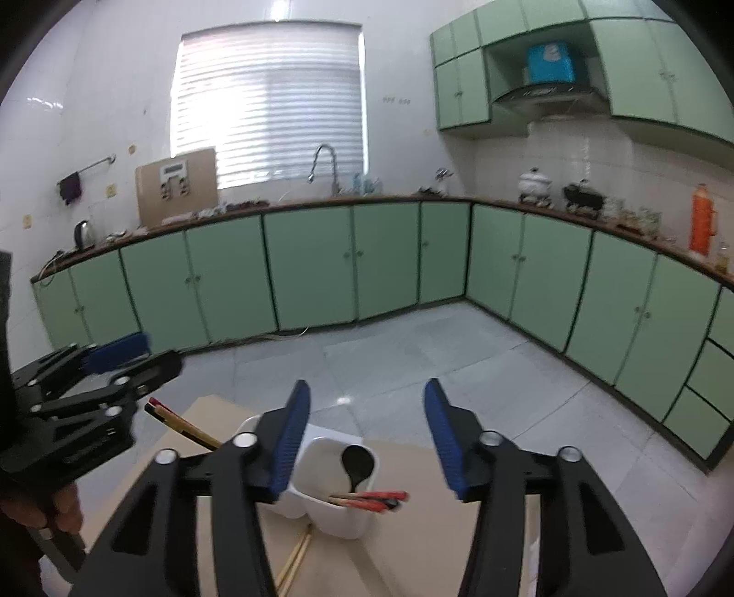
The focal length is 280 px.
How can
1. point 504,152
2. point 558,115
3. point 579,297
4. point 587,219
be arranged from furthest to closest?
point 504,152 > point 558,115 > point 579,297 > point 587,219

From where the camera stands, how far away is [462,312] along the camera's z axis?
74.90 inches

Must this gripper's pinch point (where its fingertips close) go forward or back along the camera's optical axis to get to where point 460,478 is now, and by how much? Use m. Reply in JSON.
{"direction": "back", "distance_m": 0.056}

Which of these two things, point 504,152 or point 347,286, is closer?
point 347,286

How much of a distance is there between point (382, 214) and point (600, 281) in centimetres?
122.0

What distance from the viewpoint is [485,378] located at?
48.65 inches

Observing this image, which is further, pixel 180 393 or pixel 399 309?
pixel 399 309

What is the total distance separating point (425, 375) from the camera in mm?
1294

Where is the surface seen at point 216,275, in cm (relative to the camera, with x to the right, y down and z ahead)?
(-79.8, -20.2, 133.8)

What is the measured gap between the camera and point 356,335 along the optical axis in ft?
5.443

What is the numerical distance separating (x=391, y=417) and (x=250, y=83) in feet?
7.307

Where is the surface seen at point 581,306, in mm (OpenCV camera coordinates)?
(1074, -34, 1109)

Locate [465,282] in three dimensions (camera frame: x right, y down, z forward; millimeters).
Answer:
(729, -231, 1996)

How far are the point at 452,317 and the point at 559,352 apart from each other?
2.486ft

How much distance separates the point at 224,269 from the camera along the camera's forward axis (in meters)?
1.343

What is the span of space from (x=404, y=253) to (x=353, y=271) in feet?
1.143

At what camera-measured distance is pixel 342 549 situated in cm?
23.3

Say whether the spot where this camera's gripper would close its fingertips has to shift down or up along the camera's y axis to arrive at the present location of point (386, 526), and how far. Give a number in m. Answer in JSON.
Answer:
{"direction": "down", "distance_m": 0.213}

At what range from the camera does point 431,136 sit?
198.6 centimetres

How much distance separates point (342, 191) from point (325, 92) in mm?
800

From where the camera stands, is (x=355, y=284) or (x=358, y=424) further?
(x=355, y=284)

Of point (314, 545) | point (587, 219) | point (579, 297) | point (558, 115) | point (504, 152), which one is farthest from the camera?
point (504, 152)

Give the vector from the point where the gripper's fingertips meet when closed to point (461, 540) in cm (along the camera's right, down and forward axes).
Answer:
(10.7, 22.4, 10.2)

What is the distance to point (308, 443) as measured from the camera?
0.810ft

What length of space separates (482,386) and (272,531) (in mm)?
1143

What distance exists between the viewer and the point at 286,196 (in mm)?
1806

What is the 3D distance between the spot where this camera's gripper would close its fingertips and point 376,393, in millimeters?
1115
